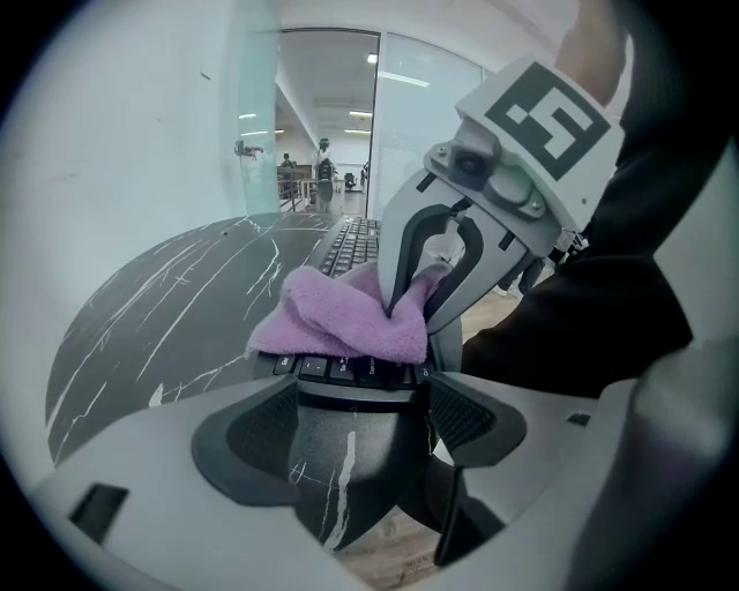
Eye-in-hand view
**Question:** need distance the spot at pixel 359,449 to the bunched cloth at 336,318
In cm, please. Use a full sentence.
**Answer:** The spot at pixel 359,449 and the bunched cloth at 336,318 are 8.8 cm apart.

**Question:** From this vantage point, how far off is the bunched cloth at 336,318 in cm? Use a full sentence.
**Answer:** In camera coordinates, the bunched cloth at 336,318 has a depth of 12.1 cm.

**Question:** What's the camera's distance to the spot at pixel 359,449 in cm? Use a full sentence.
**Answer:** The camera is separated from the spot at pixel 359,449 by 8.6 cm.

**Question:** What's nearer the camera in this picture, the spot at pixel 323,345 or the spot at pixel 346,254? Use a full sentence.
**Answer:** Of the spot at pixel 323,345 and the spot at pixel 346,254, the camera is closer to the spot at pixel 323,345.

**Question:** Check: the spot at pixel 442,327 nearer than 5 cm to camera?
**Answer:** No.

**Question:** Let me know the depth of the spot at pixel 233,296. In cm, please. Use a full sentence.
**Answer:** Relative to the camera, the spot at pixel 233,296 sits at a depth of 18.7 cm.

